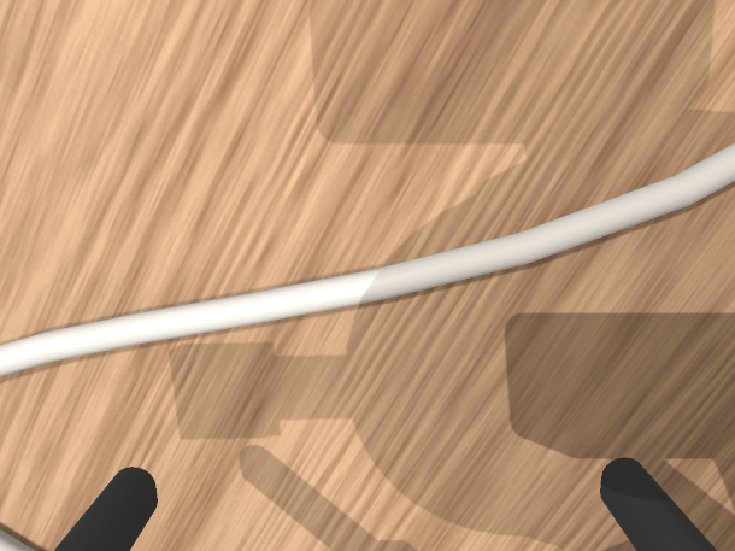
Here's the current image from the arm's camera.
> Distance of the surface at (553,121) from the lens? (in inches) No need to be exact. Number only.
4
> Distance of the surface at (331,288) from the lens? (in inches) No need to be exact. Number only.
4
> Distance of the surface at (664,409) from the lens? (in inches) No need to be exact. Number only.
5
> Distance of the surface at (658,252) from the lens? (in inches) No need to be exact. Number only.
4
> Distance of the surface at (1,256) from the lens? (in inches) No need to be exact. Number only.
5
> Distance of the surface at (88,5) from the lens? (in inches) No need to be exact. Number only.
4
